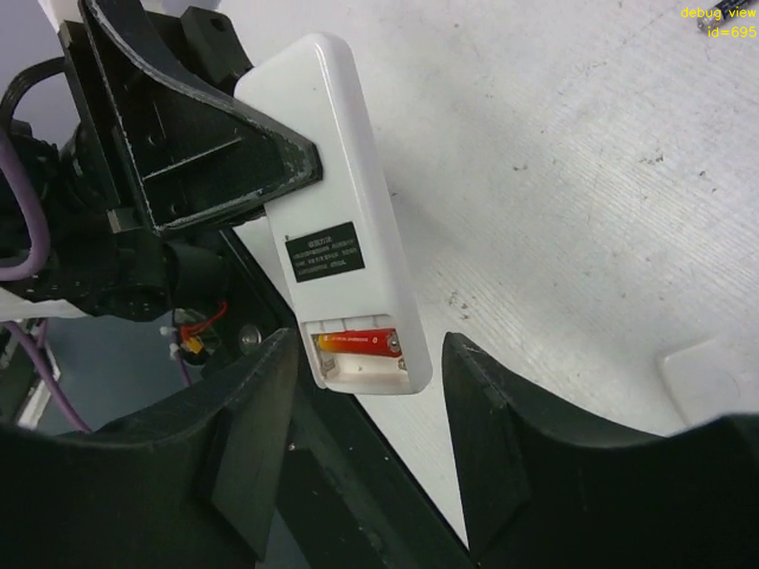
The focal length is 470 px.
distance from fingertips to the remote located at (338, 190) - 55 millimeters.
